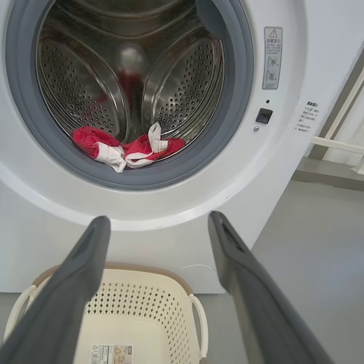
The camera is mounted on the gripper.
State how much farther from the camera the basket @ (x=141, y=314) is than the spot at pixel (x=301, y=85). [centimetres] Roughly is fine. Approximately 17 centimeters.
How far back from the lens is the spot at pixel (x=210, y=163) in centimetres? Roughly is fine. Approximately 40 centimeters.
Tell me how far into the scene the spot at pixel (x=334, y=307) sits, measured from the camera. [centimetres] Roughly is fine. Approximately 65 centimeters.
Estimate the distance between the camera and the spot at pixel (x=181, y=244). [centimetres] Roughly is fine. Approximately 47 centimeters.
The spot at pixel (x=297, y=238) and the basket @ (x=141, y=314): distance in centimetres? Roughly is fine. Approximately 60 centimeters.
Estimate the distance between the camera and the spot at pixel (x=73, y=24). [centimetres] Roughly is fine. Approximately 47 centimeters.
